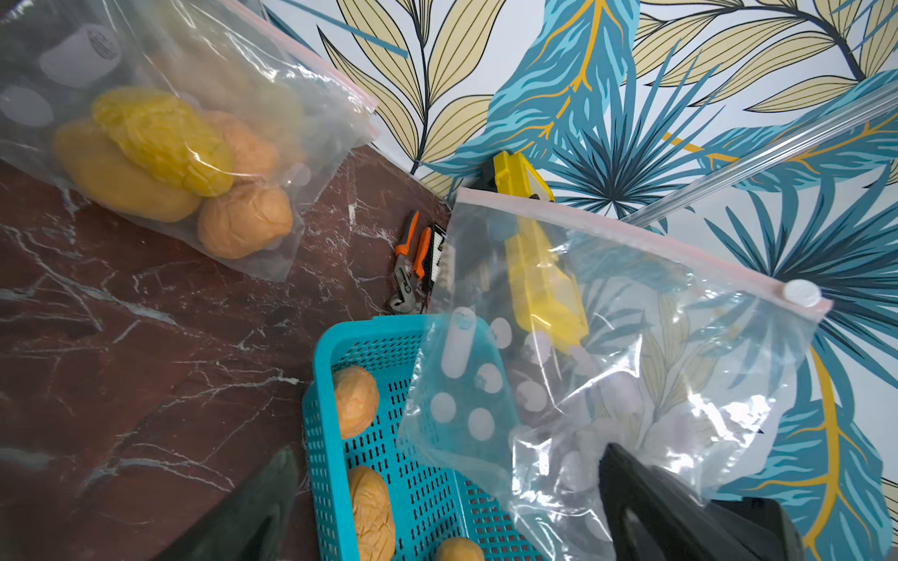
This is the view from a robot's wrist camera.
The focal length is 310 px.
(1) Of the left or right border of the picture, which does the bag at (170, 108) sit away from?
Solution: right
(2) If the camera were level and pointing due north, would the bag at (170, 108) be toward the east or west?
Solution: west
